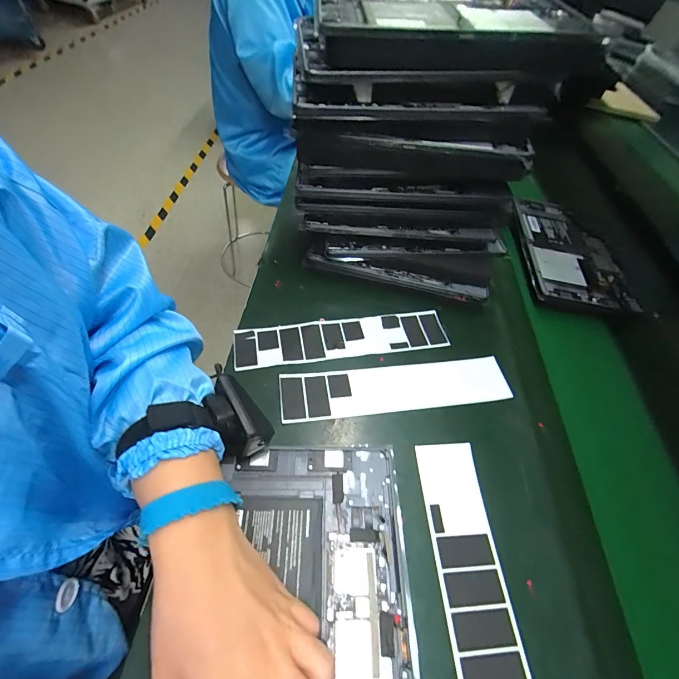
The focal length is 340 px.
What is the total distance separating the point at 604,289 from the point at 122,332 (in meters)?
0.628

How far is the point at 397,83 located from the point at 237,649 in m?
0.446

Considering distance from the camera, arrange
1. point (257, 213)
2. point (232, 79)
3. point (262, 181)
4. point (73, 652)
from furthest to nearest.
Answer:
point (257, 213), point (262, 181), point (232, 79), point (73, 652)

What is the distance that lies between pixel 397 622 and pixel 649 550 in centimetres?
43.3

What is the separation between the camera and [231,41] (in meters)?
0.747

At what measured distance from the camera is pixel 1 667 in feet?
0.650

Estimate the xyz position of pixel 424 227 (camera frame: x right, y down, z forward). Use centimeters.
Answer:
(11.0, -14.4, 44.2)

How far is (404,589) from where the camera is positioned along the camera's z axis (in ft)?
0.867

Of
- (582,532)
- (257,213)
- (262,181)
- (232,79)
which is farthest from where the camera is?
(257,213)

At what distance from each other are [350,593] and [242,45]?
97.2 cm

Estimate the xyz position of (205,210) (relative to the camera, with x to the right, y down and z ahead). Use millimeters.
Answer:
(-660, -638, 1685)

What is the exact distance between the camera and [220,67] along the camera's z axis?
82.9cm

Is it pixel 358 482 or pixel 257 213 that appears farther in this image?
pixel 257 213

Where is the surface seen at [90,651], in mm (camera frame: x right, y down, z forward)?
(-194, 243, 266)

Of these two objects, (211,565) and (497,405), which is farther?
(497,405)

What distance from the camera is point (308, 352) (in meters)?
0.413

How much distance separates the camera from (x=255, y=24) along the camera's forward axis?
712 mm

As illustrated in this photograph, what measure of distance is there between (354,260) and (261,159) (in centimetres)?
73.2

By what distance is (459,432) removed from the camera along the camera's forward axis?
0.369m

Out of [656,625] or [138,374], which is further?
[656,625]

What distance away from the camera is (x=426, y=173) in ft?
1.243

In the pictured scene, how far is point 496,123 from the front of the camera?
348 mm

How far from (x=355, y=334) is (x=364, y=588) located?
265 millimetres
